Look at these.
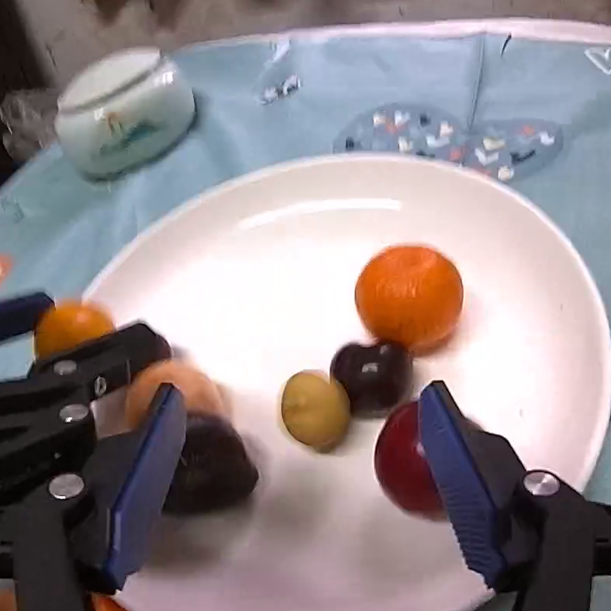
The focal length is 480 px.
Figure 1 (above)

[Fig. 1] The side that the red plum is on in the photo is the right.
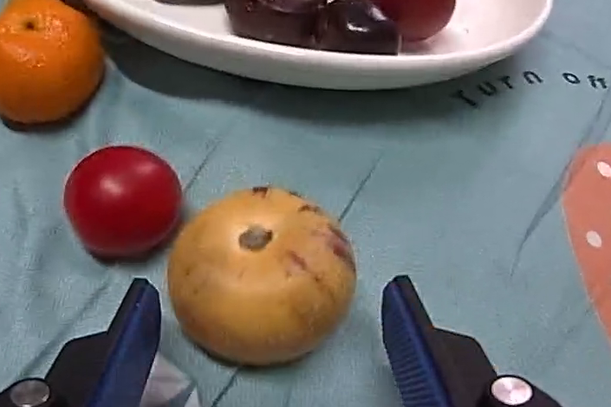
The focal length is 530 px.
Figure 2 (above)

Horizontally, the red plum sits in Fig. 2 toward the left.
